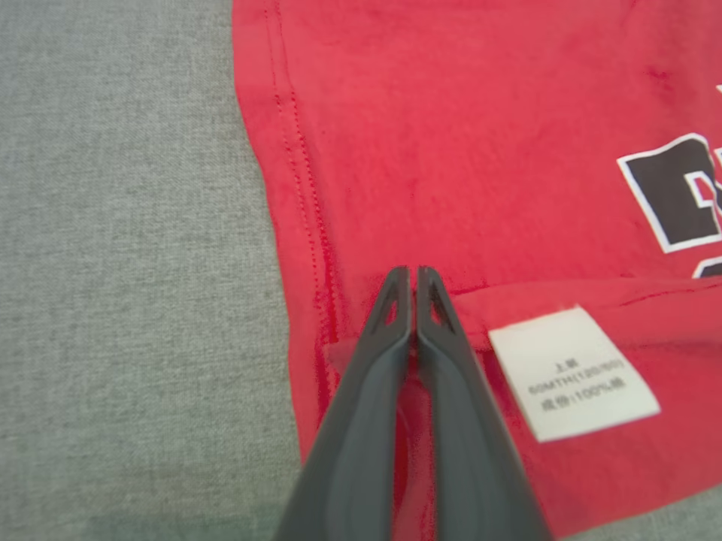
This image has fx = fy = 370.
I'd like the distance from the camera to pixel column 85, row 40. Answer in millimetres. It's 149 mm away.
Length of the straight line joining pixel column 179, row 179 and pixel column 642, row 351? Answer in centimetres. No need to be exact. Just about 17 cm.
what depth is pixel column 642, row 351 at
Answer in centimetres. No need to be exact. Approximately 11 cm.
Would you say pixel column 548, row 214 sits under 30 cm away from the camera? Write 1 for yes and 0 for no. 1
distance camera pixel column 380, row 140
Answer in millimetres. It's about 136 mm away.
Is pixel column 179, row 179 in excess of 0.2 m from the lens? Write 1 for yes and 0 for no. 0
